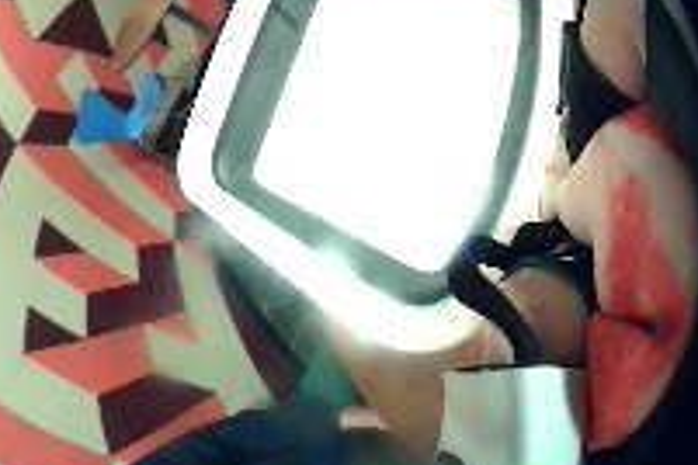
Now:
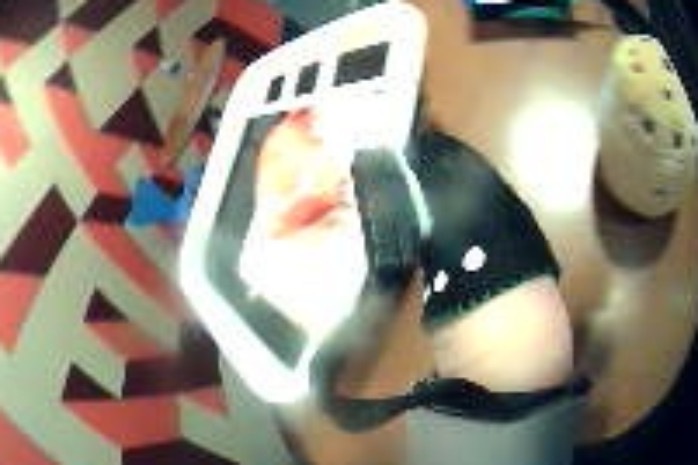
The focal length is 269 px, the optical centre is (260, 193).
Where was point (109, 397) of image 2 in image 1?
[73, 339]
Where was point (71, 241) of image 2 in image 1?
[10, 167]
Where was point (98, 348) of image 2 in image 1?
[55, 286]
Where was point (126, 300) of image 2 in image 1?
[77, 228]
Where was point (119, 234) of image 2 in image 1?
[63, 154]
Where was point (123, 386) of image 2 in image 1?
[86, 325]
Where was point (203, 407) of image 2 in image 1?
[171, 335]
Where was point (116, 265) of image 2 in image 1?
[62, 190]
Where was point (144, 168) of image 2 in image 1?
[89, 79]
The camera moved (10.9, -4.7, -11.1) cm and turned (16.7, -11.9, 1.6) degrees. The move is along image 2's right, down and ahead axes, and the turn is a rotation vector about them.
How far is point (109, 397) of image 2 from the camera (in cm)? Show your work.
Same point in image 1: (73, 339)
Lens distortion: too large to triangulate
Depth ≈ 97.6 cm
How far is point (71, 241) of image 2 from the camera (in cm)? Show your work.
Same point in image 1: (10, 167)
Lens distortion: too large to triangulate
Depth ≈ 169.4 cm
